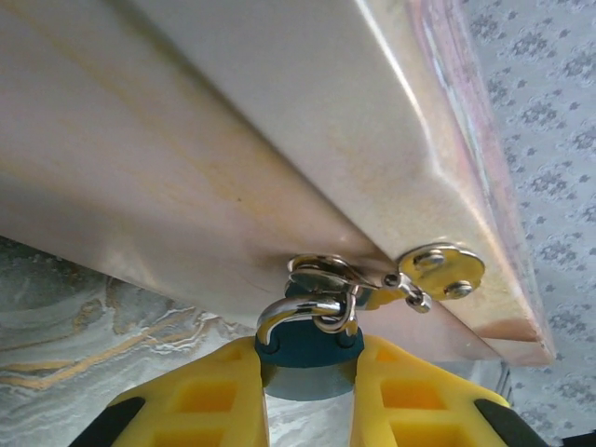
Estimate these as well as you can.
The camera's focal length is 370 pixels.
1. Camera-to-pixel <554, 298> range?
Pixel <554, 298> lies at roughly 0.604 meters from the camera.
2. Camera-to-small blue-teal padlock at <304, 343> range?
The small blue-teal padlock at <304, 343> lies at roughly 0.080 meters from the camera.
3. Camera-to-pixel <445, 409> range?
Pixel <445, 409> lies at roughly 0.062 meters from the camera.
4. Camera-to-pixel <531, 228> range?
Pixel <531, 228> lies at roughly 0.617 meters from the camera.
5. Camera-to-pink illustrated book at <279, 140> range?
The pink illustrated book at <279, 140> lies at roughly 0.044 meters from the camera.
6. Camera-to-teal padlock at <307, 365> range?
The teal padlock at <307, 365> lies at roughly 0.077 meters from the camera.
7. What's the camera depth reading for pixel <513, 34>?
The estimated depth of pixel <513, 34> from the camera is 0.612 meters.
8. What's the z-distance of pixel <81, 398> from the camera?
The distance between the lens and pixel <81, 398> is 0.104 meters.
